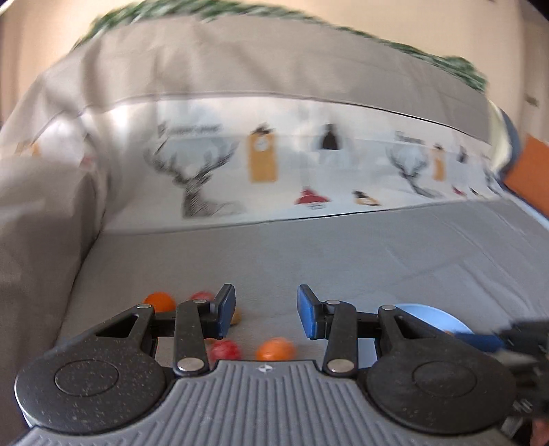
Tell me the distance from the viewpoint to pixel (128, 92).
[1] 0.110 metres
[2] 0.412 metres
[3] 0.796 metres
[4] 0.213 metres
2
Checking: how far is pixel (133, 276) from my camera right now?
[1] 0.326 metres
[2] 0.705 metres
1
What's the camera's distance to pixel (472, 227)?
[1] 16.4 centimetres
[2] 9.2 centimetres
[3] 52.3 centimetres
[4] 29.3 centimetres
3
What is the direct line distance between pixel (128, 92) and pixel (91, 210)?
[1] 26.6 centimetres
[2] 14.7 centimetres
1
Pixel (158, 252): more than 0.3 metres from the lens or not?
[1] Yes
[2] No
1
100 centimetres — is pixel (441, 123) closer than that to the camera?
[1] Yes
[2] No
1
